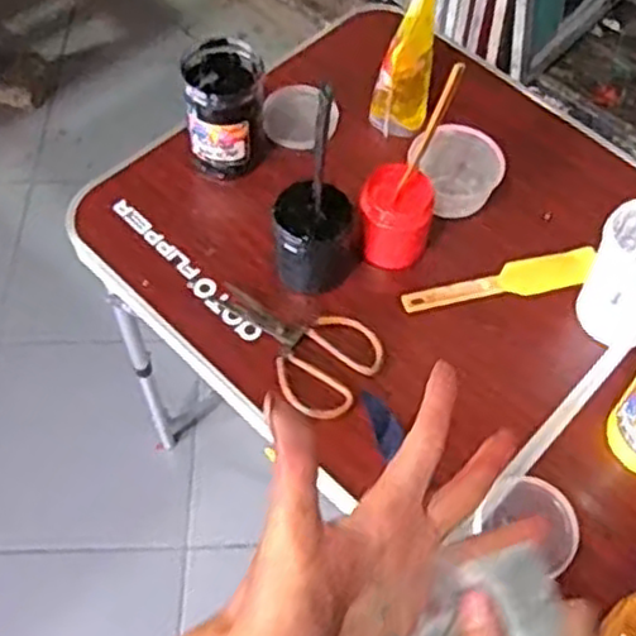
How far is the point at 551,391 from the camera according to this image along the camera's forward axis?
0.92 meters

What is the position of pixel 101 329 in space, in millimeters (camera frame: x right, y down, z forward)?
(-437, 20, 1772)

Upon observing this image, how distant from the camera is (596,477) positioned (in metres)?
0.92

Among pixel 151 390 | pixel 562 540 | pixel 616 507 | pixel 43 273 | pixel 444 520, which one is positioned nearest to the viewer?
pixel 444 520

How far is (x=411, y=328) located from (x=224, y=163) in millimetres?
304

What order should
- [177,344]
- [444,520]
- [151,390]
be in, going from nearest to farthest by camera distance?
[444,520] → [177,344] → [151,390]

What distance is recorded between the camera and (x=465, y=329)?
0.96 m

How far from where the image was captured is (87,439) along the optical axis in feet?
5.42

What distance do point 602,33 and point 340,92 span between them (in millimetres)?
1225

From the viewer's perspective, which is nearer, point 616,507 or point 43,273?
point 616,507

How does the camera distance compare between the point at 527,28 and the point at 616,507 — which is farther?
the point at 527,28

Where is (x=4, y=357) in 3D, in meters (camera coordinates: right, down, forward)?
(-0.596, 0.071, 1.681)

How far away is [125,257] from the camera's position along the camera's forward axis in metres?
1.01

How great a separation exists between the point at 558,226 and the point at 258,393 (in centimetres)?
42.4

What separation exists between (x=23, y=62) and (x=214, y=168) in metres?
1.15

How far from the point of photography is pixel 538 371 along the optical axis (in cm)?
92.9

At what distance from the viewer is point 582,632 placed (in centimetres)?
35.2

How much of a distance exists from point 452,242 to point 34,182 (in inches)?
47.19

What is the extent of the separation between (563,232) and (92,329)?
3.468 feet

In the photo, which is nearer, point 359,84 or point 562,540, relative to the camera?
point 562,540

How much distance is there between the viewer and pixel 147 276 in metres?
1.00

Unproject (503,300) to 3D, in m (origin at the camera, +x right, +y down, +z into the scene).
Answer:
(0.215, -0.021, 0.976)

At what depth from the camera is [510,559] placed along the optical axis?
375 mm
